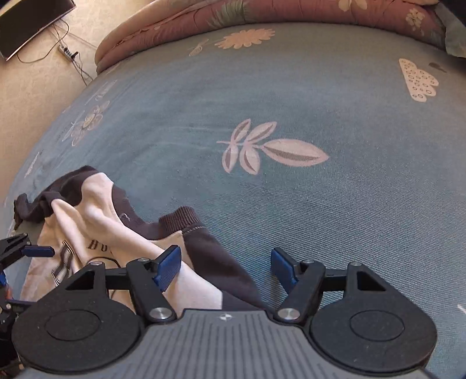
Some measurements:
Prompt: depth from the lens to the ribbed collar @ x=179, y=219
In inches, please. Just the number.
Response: 7.2

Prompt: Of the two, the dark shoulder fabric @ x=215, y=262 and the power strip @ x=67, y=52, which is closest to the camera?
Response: dark shoulder fabric

